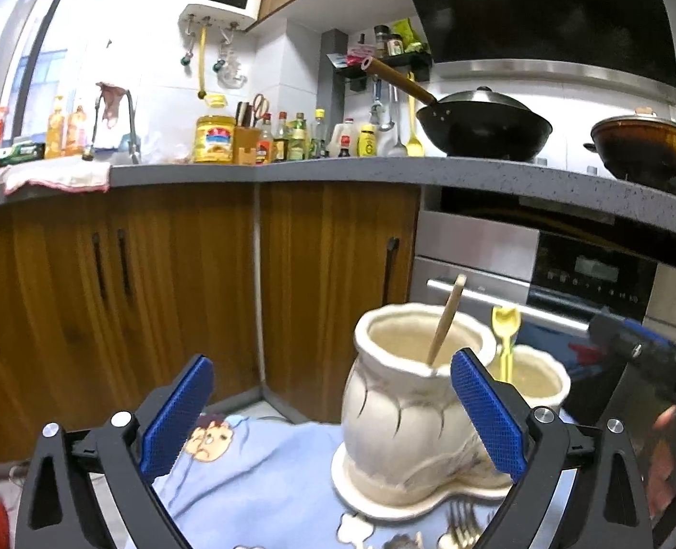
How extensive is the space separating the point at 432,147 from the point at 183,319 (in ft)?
3.198

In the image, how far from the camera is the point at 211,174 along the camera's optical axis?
625mm

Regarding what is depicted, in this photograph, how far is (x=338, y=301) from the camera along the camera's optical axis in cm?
61.9

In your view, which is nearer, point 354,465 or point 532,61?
point 354,465

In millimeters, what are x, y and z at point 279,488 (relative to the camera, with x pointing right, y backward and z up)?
(-47, -190, -173)

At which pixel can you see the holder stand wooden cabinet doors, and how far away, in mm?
(165,292), 628 mm

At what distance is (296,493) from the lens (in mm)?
188

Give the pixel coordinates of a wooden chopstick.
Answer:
(446, 323)

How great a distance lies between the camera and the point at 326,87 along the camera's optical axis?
1.127 meters

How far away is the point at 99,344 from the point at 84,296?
0.122 metres

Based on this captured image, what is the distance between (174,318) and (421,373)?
69.5 cm

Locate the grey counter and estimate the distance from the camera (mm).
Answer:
(333, 169), 528 mm

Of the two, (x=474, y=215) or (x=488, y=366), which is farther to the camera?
(x=474, y=215)

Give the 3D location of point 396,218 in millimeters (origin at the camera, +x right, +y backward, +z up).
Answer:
(99, -489, 94)

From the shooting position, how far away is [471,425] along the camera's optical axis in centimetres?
14.2

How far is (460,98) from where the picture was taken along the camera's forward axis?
0.528 m

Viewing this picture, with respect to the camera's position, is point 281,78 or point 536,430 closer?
point 536,430

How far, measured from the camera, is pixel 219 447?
0.715 feet

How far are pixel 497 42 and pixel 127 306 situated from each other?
1.264 meters

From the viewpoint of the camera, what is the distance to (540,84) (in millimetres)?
637
